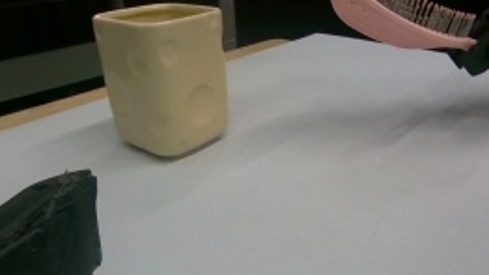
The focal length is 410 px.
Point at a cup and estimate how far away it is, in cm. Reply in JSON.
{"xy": [159, 38], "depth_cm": 28.5}
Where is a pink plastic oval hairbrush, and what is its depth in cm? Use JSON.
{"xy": [398, 17], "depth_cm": 31.9}
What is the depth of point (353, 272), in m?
0.225
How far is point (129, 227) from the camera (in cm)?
26.3
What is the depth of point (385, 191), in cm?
29.3
